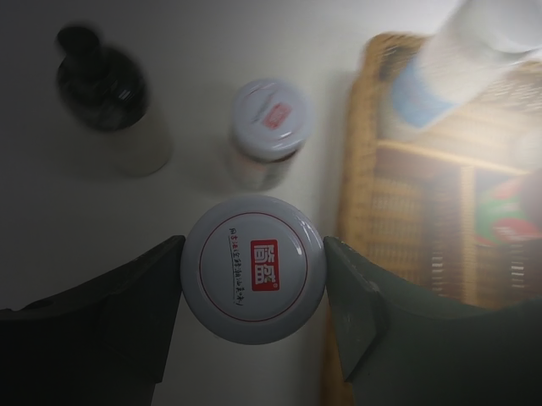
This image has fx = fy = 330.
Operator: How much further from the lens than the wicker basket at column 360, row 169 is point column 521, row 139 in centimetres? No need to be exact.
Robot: Approximately 8 cm.
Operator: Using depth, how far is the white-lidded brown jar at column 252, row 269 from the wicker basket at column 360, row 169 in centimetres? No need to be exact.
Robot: Approximately 18 cm.
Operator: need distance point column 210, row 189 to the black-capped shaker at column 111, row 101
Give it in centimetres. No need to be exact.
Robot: Approximately 13 cm.
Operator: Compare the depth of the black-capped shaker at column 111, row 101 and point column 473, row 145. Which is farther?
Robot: Point column 473, row 145.
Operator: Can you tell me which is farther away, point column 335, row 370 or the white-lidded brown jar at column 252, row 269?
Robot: Point column 335, row 370.
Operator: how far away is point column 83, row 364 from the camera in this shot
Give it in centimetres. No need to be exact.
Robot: Approximately 7 cm.
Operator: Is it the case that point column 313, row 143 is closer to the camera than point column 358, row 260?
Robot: No.
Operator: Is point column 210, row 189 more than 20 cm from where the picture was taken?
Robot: Yes.
